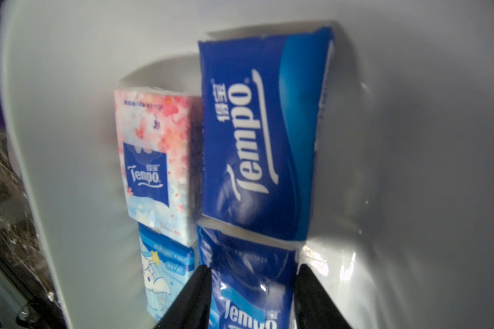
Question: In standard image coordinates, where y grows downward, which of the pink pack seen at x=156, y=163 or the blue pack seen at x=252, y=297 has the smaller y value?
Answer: the pink pack

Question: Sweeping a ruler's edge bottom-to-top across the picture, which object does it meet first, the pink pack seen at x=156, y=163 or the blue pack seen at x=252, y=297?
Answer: the blue pack

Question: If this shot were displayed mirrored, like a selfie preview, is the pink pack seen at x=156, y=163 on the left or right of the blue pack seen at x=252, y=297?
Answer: right

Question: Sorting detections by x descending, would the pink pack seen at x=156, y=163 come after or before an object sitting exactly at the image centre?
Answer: after

